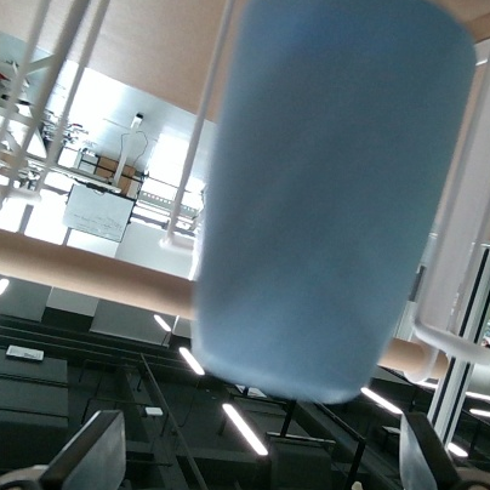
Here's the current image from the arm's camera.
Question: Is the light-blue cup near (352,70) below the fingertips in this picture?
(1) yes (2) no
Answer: 2

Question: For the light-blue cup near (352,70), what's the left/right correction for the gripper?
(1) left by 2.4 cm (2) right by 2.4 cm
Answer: 2

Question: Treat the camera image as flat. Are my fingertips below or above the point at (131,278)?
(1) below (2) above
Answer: 1

